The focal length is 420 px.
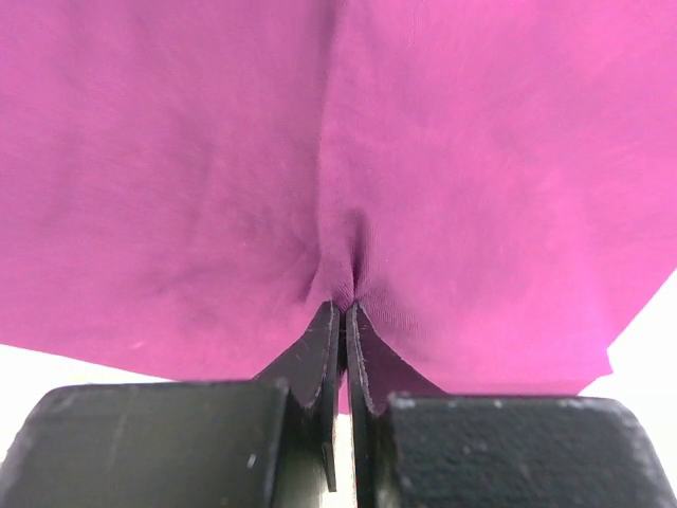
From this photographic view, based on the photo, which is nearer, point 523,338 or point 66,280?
point 66,280

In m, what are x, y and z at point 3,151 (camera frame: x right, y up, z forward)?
(-0.135, 0.043, 0.161)

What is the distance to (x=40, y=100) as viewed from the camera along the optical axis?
0.154m

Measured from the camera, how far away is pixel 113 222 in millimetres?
181

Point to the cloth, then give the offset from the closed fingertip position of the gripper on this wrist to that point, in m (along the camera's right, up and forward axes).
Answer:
[213,160], offset (-0.055, 0.060, 0.025)

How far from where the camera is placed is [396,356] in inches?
3.66

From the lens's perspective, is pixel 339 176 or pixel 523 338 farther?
pixel 523 338

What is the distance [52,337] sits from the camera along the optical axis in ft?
0.687

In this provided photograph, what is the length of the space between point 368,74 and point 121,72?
0.093 meters

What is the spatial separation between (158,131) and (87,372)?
0.141 m

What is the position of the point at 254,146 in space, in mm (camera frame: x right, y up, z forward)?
(-38, 47, 172)

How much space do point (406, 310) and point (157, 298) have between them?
125 millimetres

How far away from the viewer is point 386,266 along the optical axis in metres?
0.199

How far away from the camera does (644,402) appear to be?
291mm

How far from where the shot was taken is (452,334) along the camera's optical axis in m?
0.226

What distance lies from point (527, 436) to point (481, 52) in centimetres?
16.7

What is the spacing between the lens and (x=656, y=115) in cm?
18.5

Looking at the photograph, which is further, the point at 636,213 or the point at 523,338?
the point at 523,338
